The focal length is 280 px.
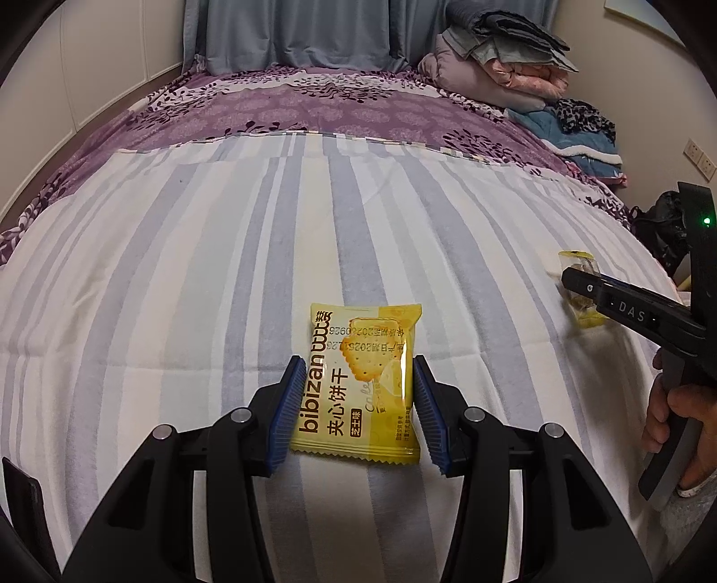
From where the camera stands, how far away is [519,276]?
0.653 ft

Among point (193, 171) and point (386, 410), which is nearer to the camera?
point (386, 410)

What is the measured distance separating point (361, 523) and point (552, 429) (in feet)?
0.309

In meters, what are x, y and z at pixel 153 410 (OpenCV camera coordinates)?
(-0.111, 0.064, 0.112)

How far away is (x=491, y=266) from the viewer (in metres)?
0.202

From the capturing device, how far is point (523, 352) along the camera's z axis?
0.157 m

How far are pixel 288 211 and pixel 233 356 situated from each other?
133 mm

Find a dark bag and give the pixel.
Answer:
(659, 234)

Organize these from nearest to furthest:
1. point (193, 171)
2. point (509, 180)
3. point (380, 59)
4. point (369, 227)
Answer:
point (369, 227), point (193, 171), point (509, 180), point (380, 59)

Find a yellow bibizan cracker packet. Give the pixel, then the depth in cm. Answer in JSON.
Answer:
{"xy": [360, 381], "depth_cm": 11.1}

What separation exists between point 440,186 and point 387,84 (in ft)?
2.888

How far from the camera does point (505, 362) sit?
152 mm

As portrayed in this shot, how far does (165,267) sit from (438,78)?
1.286 meters

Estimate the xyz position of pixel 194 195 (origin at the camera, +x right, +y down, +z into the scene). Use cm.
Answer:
(-16.1, -9.8, 22.9)

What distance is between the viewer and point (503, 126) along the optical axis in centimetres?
75.0

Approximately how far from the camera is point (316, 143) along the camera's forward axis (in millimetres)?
431

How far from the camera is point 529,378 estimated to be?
0.480 feet

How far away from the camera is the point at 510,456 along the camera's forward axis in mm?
61

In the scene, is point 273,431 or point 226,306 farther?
point 226,306
